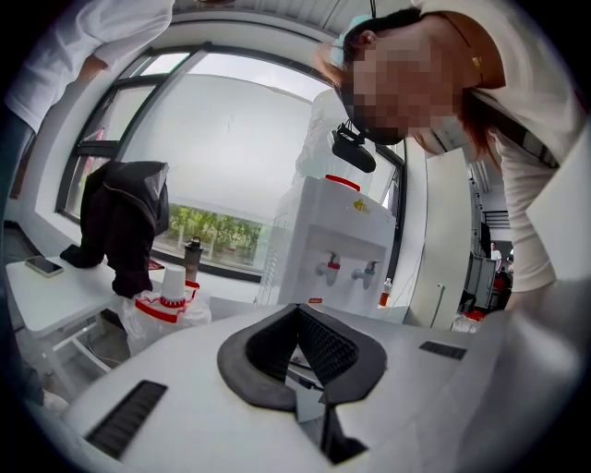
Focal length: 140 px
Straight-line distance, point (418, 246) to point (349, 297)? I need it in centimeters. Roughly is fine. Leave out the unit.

123

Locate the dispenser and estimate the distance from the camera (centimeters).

(338, 248), 29 centimetres

